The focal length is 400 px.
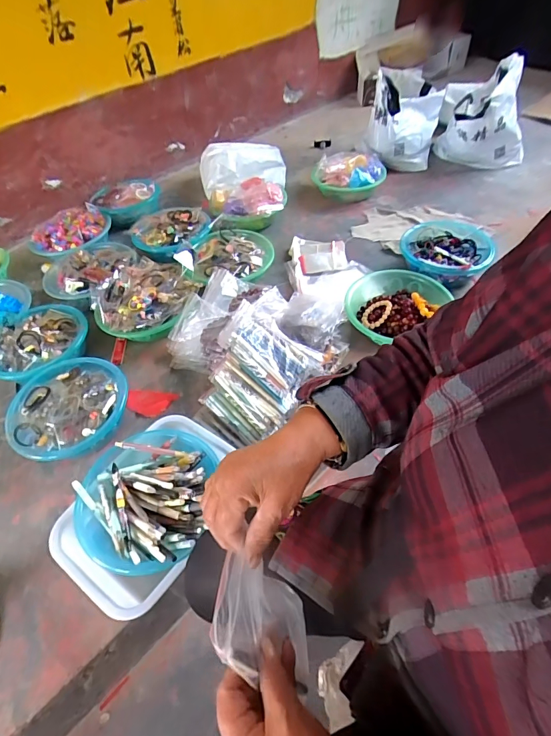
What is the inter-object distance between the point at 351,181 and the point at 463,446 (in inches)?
46.04

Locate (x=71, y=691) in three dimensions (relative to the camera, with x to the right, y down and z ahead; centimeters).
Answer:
(-29.4, 46.6, 57.0)

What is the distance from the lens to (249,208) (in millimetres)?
1184

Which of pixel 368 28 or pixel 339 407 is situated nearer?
pixel 339 407

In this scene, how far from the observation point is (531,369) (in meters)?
0.235

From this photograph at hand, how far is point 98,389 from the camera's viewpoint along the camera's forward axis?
79.0 centimetres

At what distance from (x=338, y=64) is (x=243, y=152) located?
942 millimetres

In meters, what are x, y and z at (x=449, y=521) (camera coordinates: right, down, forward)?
(0.114, 0.100, 0.259)

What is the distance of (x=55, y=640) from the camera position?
1.937 ft

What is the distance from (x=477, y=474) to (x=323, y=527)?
0.838 ft

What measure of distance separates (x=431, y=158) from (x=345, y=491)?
1432mm

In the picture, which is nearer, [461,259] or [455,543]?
[455,543]

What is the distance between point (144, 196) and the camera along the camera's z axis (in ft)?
4.284

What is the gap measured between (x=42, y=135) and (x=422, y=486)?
149.3 cm

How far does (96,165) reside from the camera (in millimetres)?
1407

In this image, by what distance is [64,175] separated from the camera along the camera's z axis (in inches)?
52.25

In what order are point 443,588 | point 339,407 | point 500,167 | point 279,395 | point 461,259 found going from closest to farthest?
point 443,588, point 339,407, point 279,395, point 461,259, point 500,167

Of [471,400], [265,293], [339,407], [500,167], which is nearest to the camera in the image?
[471,400]

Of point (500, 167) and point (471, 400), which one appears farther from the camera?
point (500, 167)

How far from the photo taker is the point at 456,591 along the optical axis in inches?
9.25

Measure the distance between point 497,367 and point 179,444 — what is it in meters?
0.544

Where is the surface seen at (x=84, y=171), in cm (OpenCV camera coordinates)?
(-67.8, -69.7, 140.3)

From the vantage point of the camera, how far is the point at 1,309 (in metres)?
1.031
